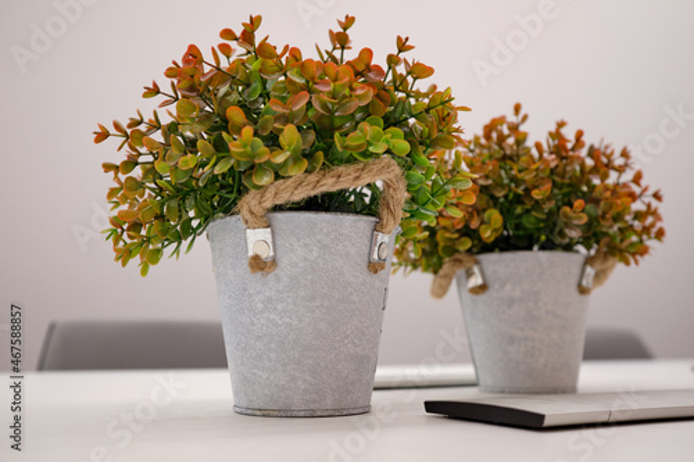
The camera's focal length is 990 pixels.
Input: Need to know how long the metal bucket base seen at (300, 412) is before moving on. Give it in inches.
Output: About 3.4 in.
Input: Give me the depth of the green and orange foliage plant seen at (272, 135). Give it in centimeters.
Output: About 63.7 cm.
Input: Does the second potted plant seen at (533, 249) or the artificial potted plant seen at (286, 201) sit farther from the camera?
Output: The second potted plant.
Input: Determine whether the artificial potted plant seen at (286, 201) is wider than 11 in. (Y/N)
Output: N.
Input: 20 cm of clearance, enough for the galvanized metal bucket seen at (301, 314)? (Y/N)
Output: Y.
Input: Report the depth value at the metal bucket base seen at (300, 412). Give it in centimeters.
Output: About 63.8 cm.
